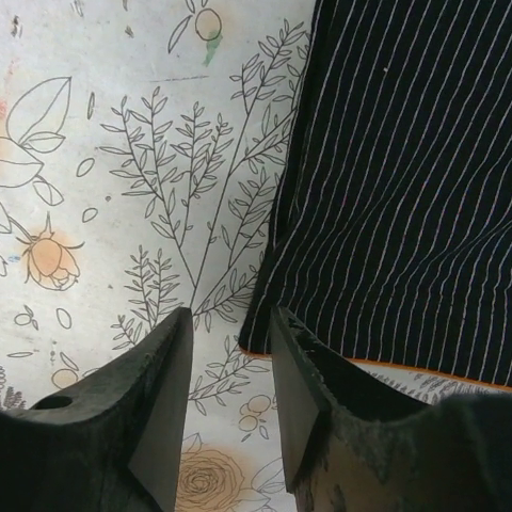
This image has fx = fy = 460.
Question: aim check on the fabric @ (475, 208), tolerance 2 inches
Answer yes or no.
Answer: no

